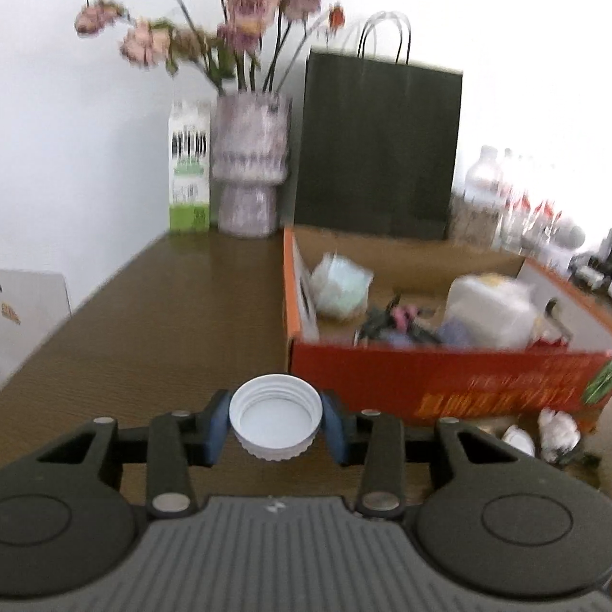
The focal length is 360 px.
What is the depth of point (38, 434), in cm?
20.0
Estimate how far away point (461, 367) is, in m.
0.20
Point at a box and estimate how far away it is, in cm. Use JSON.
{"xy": [419, 385], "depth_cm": 20.6}
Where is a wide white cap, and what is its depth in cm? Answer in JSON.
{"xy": [276, 411], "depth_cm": 12.8}
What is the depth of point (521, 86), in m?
0.49
